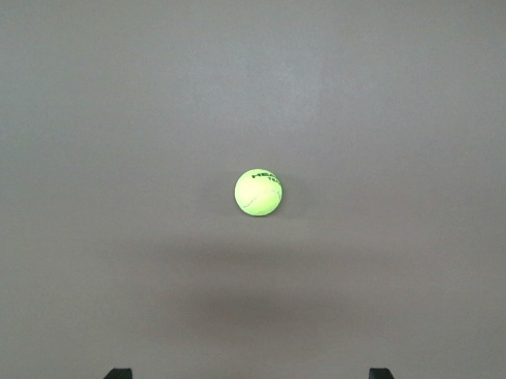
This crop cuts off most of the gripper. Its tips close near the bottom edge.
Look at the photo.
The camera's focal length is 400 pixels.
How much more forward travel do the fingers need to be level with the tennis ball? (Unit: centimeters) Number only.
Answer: 38.1
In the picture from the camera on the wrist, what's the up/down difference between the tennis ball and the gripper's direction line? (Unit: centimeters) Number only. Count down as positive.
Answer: -7.2
